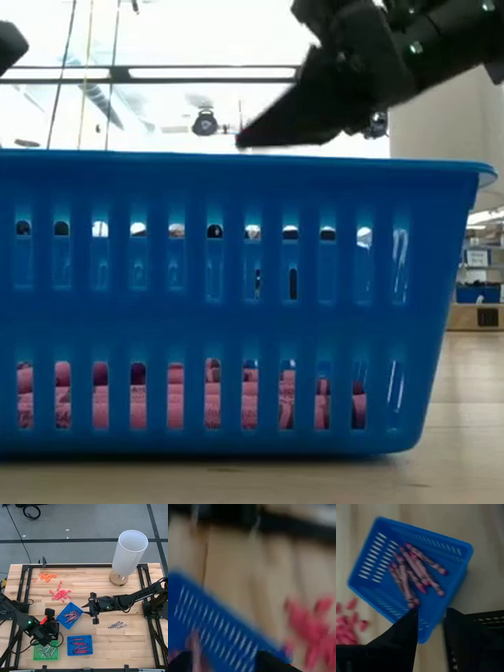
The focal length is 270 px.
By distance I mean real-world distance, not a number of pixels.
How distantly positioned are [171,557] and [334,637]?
0.245 meters

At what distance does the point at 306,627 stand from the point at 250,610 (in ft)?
0.232

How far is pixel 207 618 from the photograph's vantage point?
0.905 ft

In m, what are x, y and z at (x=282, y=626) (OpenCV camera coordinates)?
(0.037, 0.049, 0.357)

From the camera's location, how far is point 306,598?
0.417m

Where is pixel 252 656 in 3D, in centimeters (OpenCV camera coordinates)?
(0.0, 6.5, 26.1)

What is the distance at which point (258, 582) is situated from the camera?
1.345ft

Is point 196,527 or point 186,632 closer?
point 186,632

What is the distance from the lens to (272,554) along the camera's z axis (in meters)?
0.481

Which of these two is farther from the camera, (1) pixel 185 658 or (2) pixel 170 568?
(2) pixel 170 568

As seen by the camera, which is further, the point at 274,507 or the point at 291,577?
the point at 274,507

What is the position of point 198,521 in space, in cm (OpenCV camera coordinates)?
(-9.6, -11.8, 48.7)

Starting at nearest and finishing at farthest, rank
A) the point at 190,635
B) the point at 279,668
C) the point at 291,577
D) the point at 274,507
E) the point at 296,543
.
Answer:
1. the point at 279,668
2. the point at 190,635
3. the point at 291,577
4. the point at 296,543
5. the point at 274,507

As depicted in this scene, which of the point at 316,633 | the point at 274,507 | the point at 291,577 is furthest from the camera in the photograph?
the point at 274,507

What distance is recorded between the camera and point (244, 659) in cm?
26.7

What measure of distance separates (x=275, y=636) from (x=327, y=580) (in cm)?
17.7

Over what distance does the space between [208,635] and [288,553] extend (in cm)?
26.5

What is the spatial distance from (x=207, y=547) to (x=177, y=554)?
0.056 metres

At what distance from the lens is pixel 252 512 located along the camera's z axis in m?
0.503

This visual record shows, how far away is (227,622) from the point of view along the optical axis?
26.4 centimetres

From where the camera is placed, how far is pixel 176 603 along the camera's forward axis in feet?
0.959

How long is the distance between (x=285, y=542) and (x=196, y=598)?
0.292 m

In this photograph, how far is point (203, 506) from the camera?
0.488 metres
